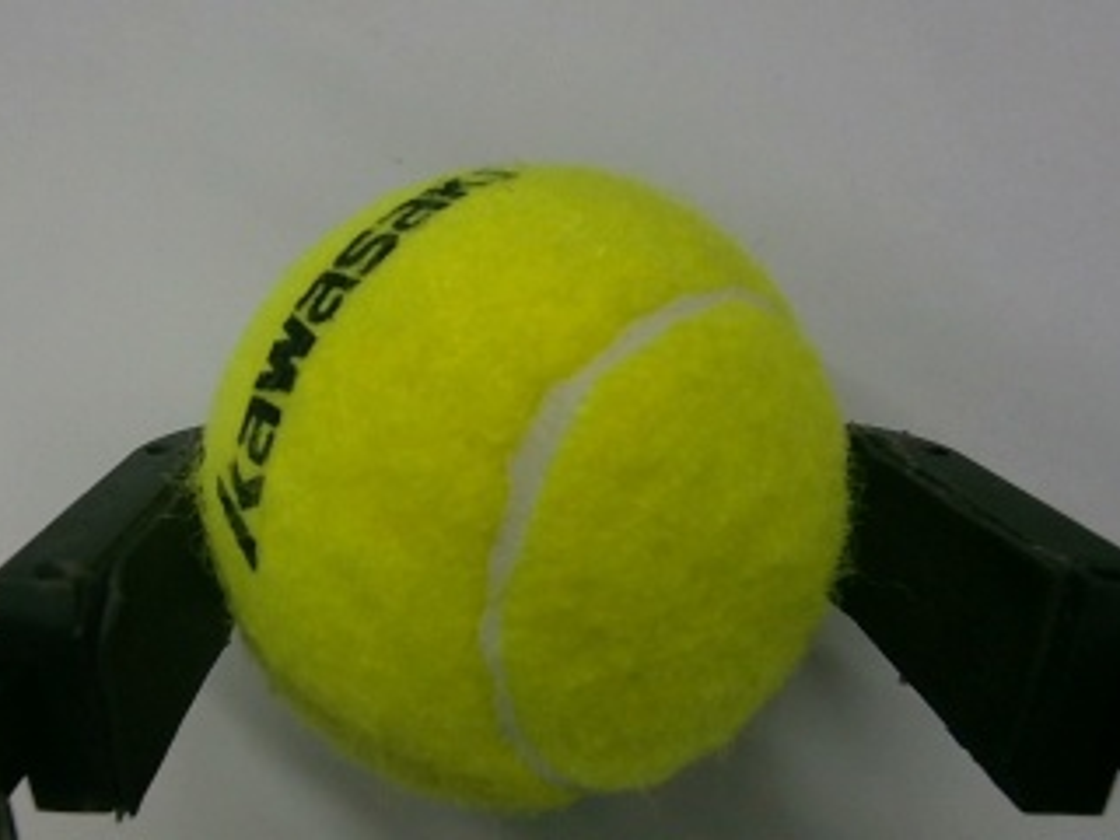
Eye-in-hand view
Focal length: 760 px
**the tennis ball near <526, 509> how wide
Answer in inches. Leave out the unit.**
2.0

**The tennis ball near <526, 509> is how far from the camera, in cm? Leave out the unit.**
4.8

